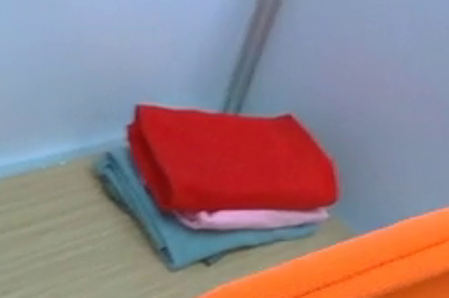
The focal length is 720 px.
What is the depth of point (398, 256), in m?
0.161
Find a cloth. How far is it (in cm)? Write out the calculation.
Pixel: (202, 161)
Endpoints: (134, 159), (328, 159)
Apparent size = 328 - 134 = 194 px
True size ≈ 28.0 cm
Distance from the camera = focal length * true size / apparent size = 720 * 28.0 / 194 = 103.9 cm
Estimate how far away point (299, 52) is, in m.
1.124
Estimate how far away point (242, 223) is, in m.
0.960
